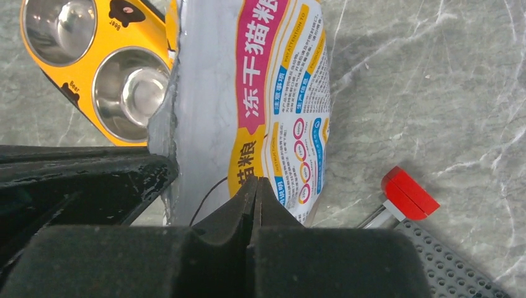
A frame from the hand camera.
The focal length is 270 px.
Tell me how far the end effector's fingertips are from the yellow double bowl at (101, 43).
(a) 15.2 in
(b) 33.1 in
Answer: (a) 15.2 in
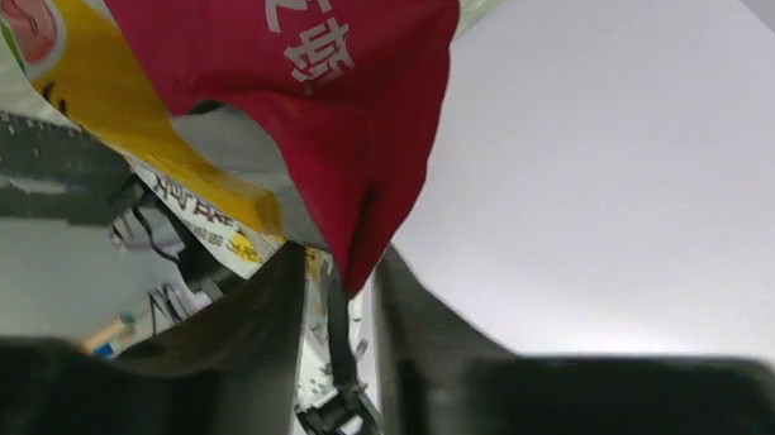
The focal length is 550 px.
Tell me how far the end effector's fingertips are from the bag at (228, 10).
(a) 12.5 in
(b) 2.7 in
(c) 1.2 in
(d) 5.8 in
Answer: (b) 2.7 in
